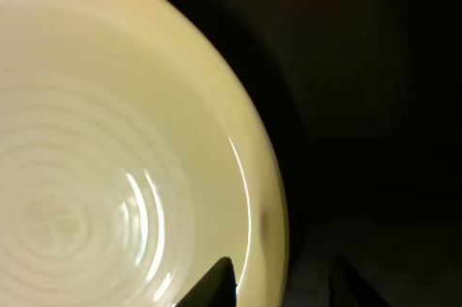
Q1. Are you pointing at the plate at (129, 189) closely enough that the miss is under 0.9 inches? True or false?
A1. False.

Q2. Along the gripper's pointing direction, would the plate at (129, 189) lie beyond a 2 inches advance? True or false?
A2. False.

